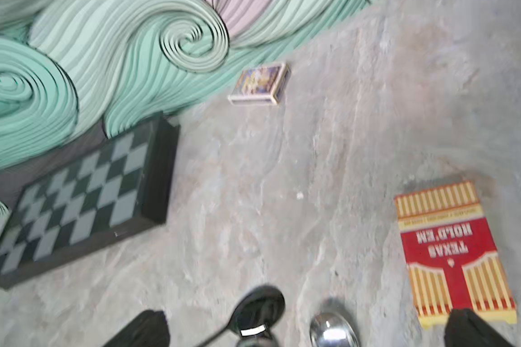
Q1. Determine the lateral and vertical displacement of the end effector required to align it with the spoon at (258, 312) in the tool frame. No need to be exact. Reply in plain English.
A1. It's 41 mm left and 173 mm down in the gripper's frame.

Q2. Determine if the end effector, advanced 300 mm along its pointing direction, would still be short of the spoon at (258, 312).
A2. no

